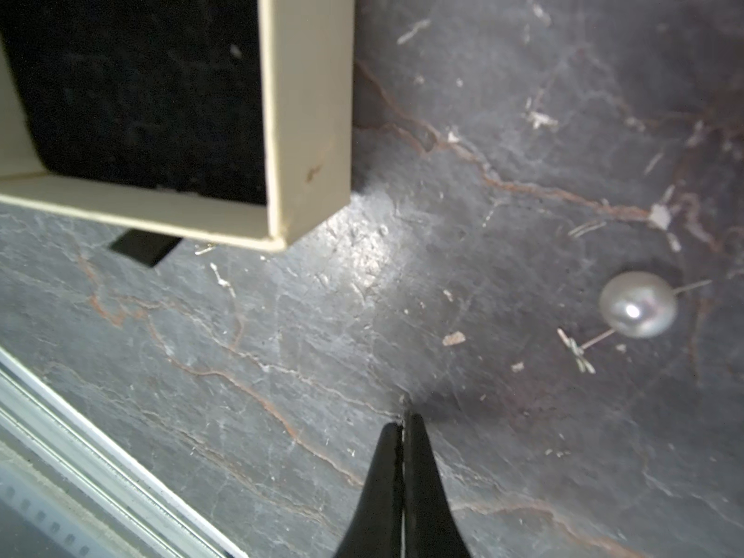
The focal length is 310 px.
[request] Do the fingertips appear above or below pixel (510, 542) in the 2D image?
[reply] Above.
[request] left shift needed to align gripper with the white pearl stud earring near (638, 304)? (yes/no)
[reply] No.
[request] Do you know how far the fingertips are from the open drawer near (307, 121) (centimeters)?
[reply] 8.7 cm.
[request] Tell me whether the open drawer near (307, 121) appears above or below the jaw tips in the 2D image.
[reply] Above.
